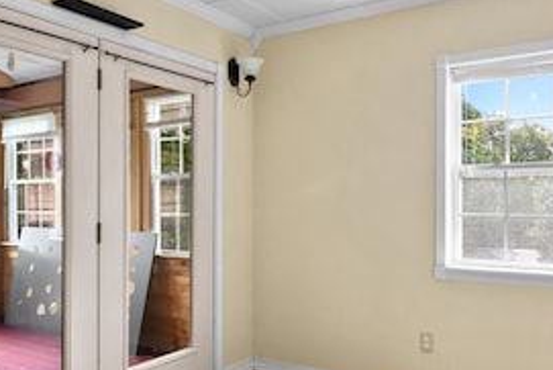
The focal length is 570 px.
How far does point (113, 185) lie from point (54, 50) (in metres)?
0.75

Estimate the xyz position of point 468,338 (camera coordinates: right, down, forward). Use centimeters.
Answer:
(113, 90, 330)

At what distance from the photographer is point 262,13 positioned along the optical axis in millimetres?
3874

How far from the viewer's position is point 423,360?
346 centimetres

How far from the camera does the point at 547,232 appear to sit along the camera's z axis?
3158mm

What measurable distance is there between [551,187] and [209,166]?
83.3 inches

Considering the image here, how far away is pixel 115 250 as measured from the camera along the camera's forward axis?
3.14m

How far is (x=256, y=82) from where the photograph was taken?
4.22 metres

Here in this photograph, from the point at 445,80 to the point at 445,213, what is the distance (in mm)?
794

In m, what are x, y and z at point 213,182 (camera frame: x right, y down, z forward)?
(-0.43, -0.01, 3.88)

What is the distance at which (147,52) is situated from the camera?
3.36 m

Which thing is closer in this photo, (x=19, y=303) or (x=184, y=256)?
(x=19, y=303)

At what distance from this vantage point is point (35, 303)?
9.82 feet

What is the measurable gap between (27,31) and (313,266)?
2268 mm

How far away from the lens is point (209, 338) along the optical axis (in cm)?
383

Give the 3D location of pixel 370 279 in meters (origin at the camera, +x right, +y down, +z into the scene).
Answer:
(0.61, 0.62, 3.68)

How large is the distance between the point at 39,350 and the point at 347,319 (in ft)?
6.22

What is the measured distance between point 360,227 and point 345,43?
1.23m

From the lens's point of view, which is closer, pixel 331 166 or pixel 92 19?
pixel 92 19

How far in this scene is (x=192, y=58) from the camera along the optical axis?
3689 mm
